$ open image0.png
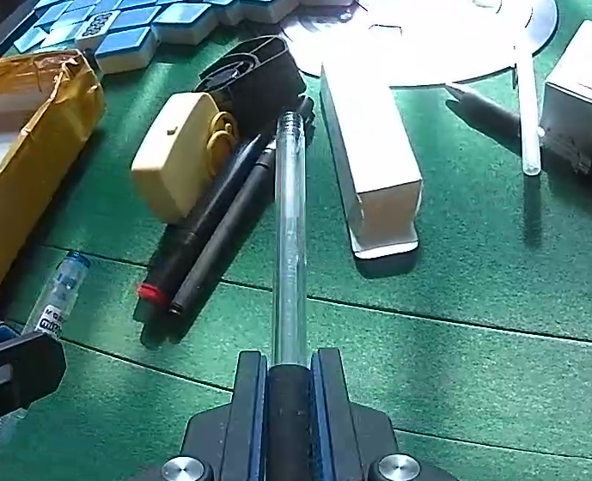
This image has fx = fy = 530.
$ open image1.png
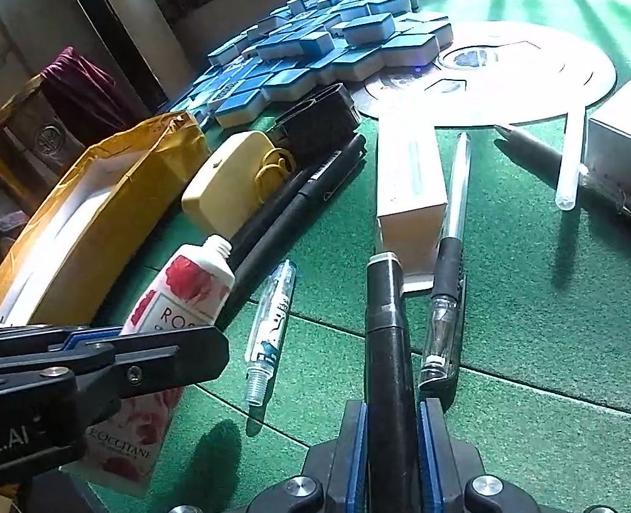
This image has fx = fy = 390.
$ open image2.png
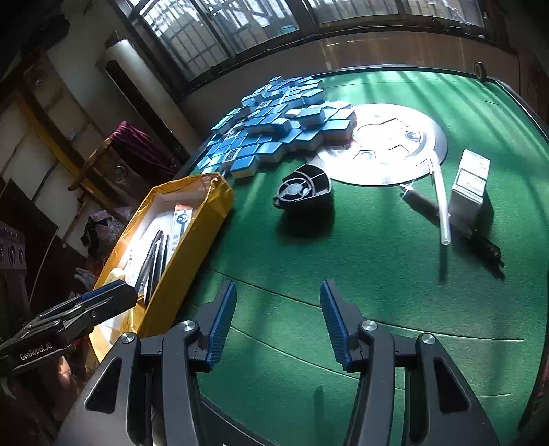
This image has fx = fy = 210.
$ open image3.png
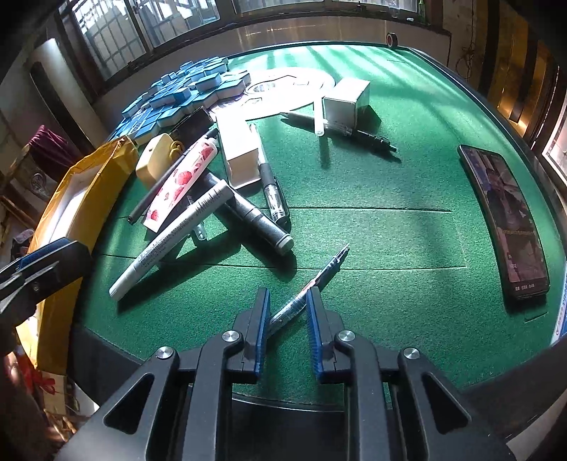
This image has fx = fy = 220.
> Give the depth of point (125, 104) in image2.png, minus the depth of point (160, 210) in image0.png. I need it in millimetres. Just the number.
919
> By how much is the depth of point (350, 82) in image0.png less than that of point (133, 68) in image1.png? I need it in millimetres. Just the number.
1236
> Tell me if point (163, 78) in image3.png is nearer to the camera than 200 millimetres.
nope
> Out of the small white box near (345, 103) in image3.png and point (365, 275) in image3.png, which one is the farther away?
small white box near (345, 103) in image3.png
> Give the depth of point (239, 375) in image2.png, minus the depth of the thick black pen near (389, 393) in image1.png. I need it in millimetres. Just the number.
48
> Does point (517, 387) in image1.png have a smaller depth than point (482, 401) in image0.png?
yep
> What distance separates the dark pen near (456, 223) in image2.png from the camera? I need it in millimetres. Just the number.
145
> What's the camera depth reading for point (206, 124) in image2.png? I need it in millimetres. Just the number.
1691
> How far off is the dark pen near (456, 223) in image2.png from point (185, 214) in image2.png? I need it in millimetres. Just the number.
343
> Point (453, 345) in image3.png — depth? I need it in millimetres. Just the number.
95
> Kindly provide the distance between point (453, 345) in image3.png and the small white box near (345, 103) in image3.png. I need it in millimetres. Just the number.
225
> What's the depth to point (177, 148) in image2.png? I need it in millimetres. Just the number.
1586
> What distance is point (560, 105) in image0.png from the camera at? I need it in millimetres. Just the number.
234
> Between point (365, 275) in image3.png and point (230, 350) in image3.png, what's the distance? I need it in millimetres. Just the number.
96
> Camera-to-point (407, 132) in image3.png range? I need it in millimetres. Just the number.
194
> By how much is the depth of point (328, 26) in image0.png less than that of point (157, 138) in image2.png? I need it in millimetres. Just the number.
1115
